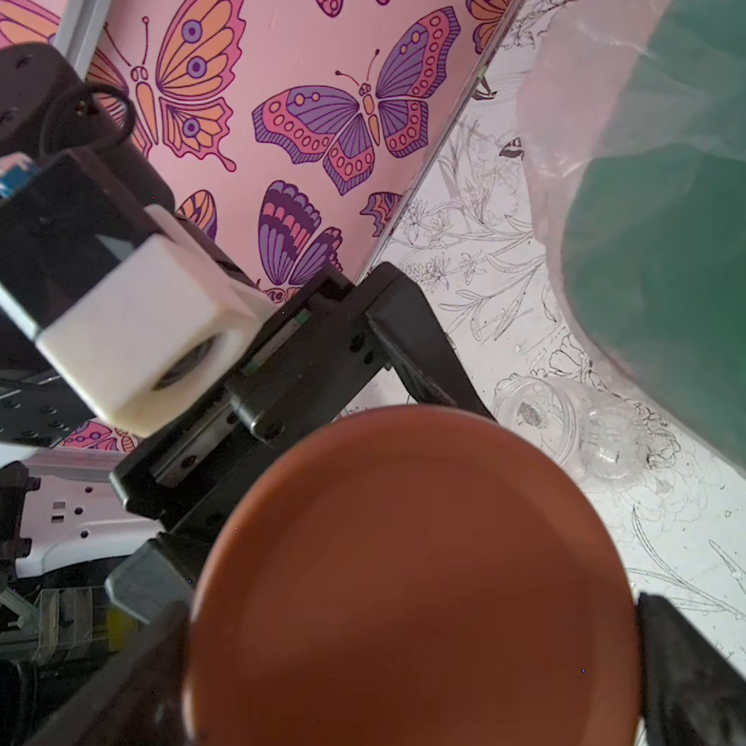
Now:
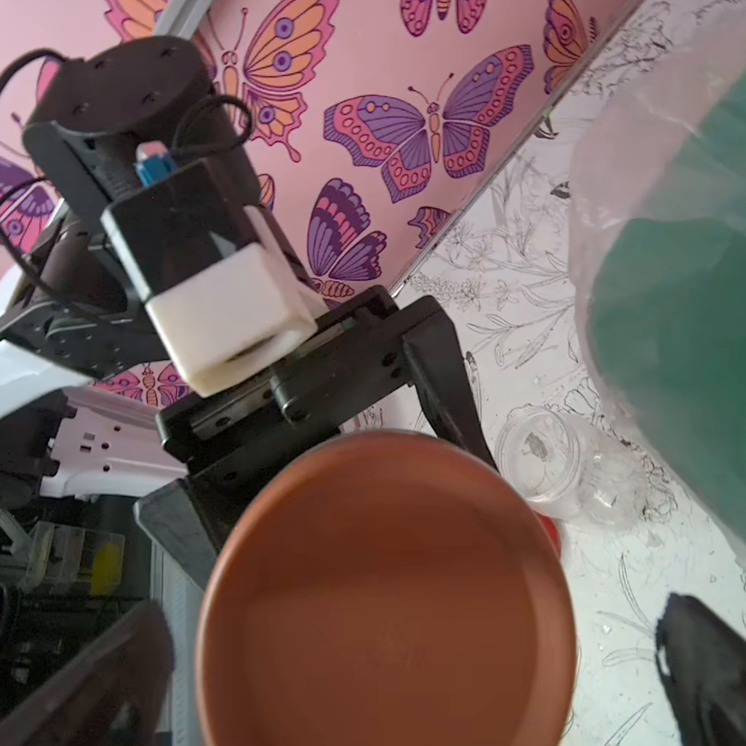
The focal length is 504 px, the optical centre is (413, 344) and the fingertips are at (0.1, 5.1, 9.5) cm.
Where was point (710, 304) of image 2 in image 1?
[687, 235]
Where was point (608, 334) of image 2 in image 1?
[588, 287]
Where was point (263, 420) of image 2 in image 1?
[235, 447]
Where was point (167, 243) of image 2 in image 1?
[45, 261]
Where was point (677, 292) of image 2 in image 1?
[652, 228]
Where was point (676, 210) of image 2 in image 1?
[638, 141]
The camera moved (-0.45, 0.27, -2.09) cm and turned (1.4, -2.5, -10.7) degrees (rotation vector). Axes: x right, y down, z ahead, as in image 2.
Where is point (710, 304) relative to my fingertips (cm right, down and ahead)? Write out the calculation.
In image 1: (687, 235)
Lens distortion: small
Without the rotation = (687, 235) rotated by (-1.4, 2.5, 10.7) degrees = (730, 301)
Shift in x = 730 − 710 = 20 px
Pixels from centre = 730 − 413 = 317 px
Depth = (focal length × move right − pixels from centre × move ahead) / shift = (504 × (-0.45) − 317 × (-2.09)) / 20 = (-226.8 − (-662.53)) / 20 = 435.73 / 20 = 21.8 cm
Right of the camera = (x − centre x) × depth / focal length = (710 − 413) × 21.8 / 504 = 12.8 cm
Down from the camera = (y − centre y) × depth / focal length = (304 − 344) × 21.8 / 504 = -1.7 cm
From the fingertips = (right, down, depth) − fingertips = (12.8, -1.7, 21.8) − (0.1, 5.1, 9.5) = (12.7, -6.8, 12.3) cm
Between the fingers? no
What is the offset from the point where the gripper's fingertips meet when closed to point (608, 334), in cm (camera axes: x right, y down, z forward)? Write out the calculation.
In image 1: (588, 287)
Lens distortion: small, but non-square pixels can throw off triangulation
Estimated depth ≈ 20.4 cm
Right of the camera = (x − centre x) × depth / focal length = (608 − 413) × 20.4 / 504 = 7.9 cm
Down from the camera = (y − centre y) × depth / focal length = (334 − 344) × 20.4 / 504 = -0.4 cm
From the fingertips = (right, down, depth) − fingertips = (7.9, -0.4, 20.4) − (0.1, 5.1, 9.5) = (7.8, -5.5, 10.9) cm
Between the fingers? no
